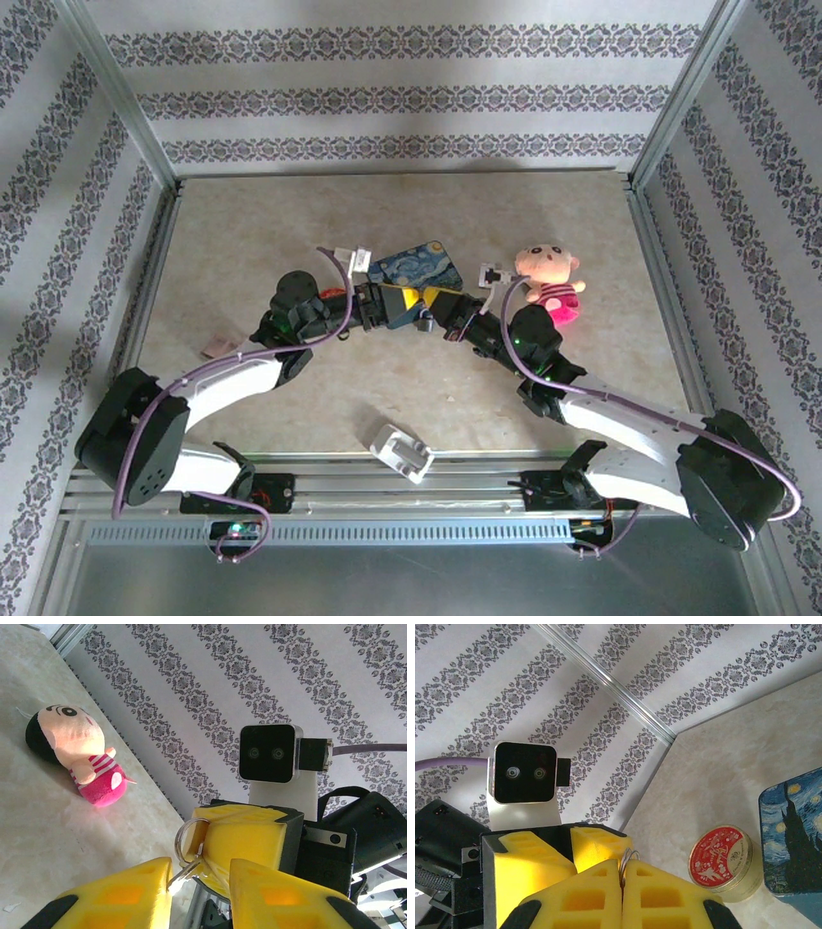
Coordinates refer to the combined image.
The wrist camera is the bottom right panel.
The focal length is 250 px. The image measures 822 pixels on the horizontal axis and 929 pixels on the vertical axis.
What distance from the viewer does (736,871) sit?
0.301 meters

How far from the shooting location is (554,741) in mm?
751

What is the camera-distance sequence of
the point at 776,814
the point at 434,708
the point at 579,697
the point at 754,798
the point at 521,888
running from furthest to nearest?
the point at 579,697
the point at 434,708
the point at 754,798
the point at 776,814
the point at 521,888

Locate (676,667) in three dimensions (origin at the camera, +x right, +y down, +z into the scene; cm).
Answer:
(15.4, -29.6, 65.9)

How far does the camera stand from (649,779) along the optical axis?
86.8cm

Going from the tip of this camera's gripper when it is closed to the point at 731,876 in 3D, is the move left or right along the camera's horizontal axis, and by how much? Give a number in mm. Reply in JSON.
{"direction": "right", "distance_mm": 138}

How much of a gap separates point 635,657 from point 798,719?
45.0 centimetres

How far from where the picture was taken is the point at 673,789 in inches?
25.36

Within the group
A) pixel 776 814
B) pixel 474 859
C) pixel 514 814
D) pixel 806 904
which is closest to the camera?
pixel 474 859

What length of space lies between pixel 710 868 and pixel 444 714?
71.0 cm

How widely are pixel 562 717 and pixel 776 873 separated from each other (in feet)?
2.247

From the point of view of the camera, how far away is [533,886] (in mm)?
99

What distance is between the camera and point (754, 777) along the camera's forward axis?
435 millimetres

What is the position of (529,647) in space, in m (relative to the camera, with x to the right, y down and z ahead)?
(-0.270, -0.396, 0.747)

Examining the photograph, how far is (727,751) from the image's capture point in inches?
21.77

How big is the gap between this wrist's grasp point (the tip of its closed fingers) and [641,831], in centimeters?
56.2

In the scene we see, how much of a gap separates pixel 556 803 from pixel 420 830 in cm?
10.8

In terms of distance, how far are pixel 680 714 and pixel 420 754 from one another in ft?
2.367

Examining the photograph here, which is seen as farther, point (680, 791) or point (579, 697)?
point (579, 697)

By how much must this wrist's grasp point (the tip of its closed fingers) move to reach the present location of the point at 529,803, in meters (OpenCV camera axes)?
(-0.066, -0.018, 0.089)

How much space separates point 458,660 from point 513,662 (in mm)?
137

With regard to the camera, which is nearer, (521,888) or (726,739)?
(521,888)

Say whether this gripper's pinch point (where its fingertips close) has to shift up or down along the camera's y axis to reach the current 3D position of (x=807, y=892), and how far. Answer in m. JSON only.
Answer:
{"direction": "down", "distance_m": 0.055}

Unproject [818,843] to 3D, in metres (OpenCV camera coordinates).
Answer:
(0.172, 0.055, 0.212)

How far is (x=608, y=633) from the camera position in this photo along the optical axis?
685mm

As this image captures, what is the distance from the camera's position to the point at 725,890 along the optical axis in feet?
1.008

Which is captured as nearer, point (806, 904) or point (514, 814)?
point (514, 814)
